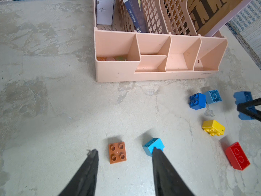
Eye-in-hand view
Find: distance between gripper tips and the brown card at x=219, y=3. Measure in m. Just the number. -> 0.343
Depth reading at the pink organiser at x=147, y=76? Measure in m. Just the number. -> 0.287
My fingers vs the brown brick at x=117, y=152: how far apart, left to right? Measure in m. Just the number. Use signs: + is right. -> -0.019
To center the gripper on the pink organiser at x=147, y=76, go left or right? -> right
